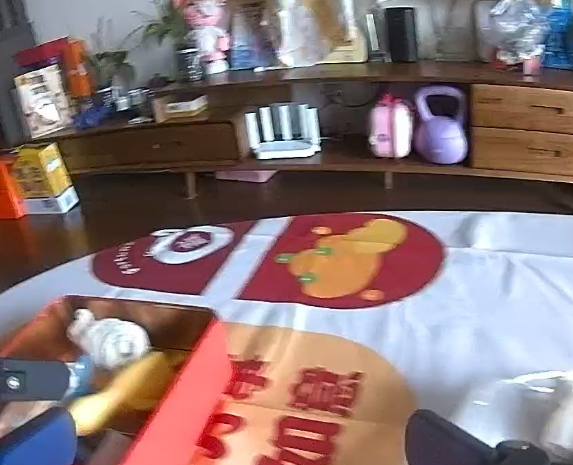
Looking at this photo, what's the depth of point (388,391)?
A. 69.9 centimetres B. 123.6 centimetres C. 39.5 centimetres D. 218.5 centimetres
C.
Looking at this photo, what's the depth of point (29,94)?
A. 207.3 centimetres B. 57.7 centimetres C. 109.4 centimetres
A.
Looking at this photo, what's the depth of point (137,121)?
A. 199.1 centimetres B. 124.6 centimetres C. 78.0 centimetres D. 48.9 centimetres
A.
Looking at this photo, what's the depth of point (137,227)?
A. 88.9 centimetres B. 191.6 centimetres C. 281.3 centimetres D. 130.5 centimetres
B.
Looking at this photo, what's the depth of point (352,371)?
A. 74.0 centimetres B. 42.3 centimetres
B.
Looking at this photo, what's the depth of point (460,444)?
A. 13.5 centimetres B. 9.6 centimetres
B.
